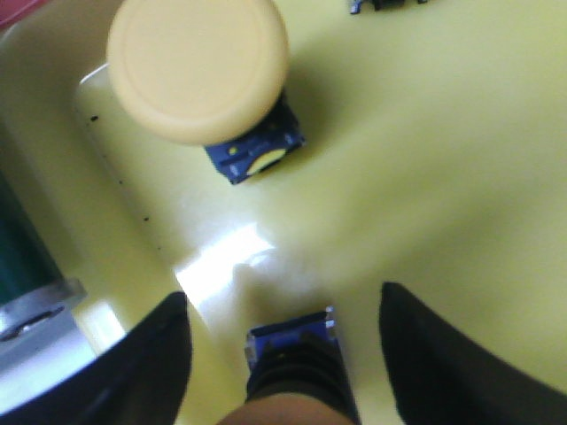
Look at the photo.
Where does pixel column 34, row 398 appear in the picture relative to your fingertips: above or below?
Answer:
Below
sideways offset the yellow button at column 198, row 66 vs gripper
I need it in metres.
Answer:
Left 0.020 m
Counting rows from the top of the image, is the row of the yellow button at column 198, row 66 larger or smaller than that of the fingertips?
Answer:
Smaller
